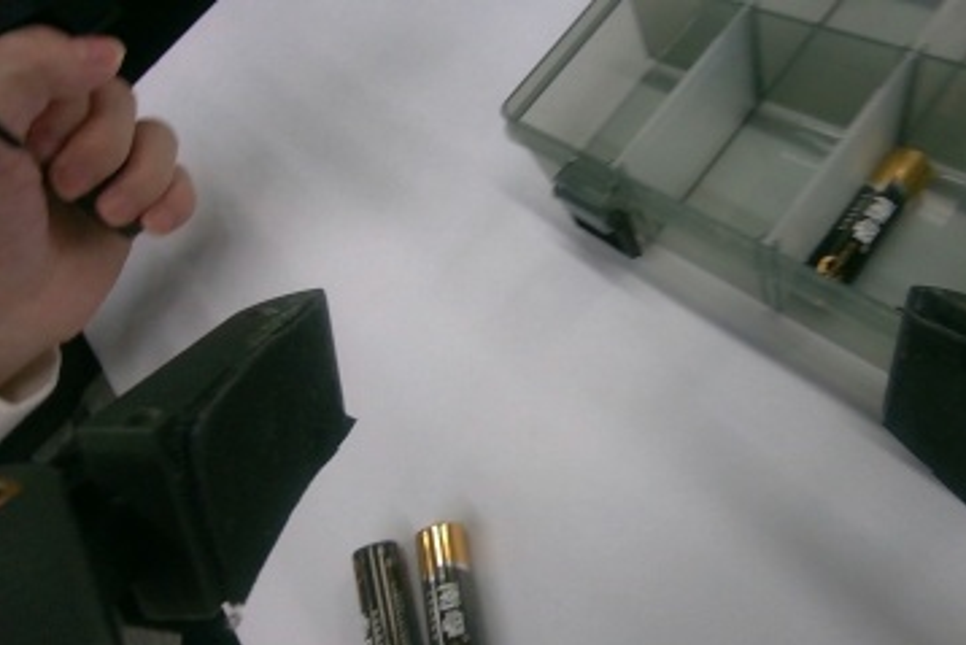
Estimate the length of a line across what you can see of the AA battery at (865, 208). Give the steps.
Physical span ~ 1.2 cm
Edges: (852, 199), (889, 227)
Span in the image = sqrt((889 - 852)**2 + (227 - 199)**2) = 46 px
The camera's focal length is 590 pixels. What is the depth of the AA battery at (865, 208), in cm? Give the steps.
Distance from the camera = focal length * physical span / span in the image = 590 * 1.2 / 46 = 15.4 cm
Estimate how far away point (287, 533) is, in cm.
20.6
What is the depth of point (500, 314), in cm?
20.9
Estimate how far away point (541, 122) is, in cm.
19.6
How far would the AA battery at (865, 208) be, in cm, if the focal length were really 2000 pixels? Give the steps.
Distance from the camera = focal length * physical span / span in the image = 2000 * 1.2 / 46 = 52.2 cm
